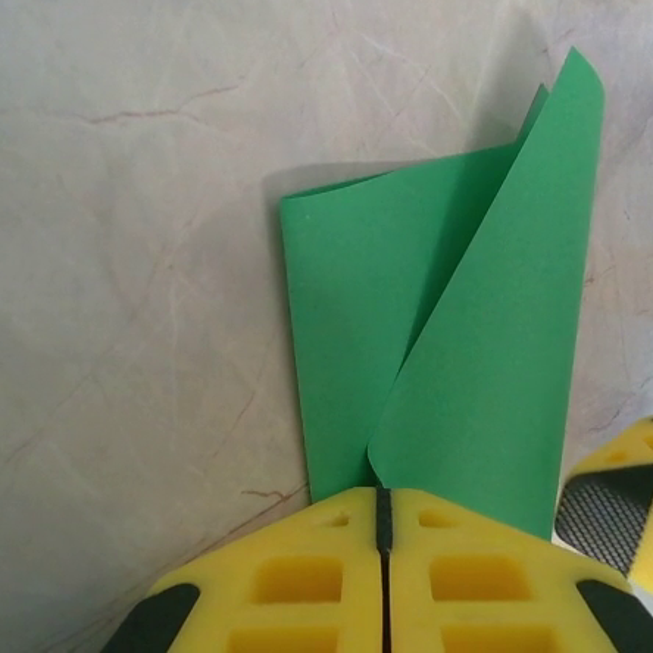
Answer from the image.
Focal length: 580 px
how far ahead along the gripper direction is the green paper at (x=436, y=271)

19 millimetres

